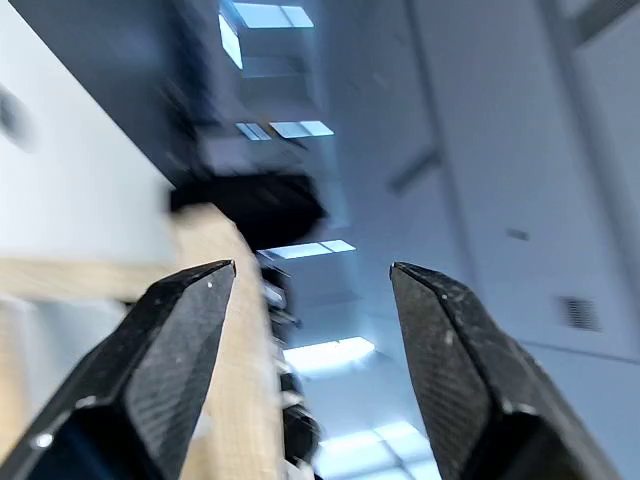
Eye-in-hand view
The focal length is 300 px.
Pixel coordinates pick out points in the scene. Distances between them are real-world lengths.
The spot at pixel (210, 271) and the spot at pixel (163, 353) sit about 29 millimetres from each other.
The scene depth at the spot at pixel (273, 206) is 840 millimetres.
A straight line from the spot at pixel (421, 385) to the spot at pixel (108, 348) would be 70 millimetres long.
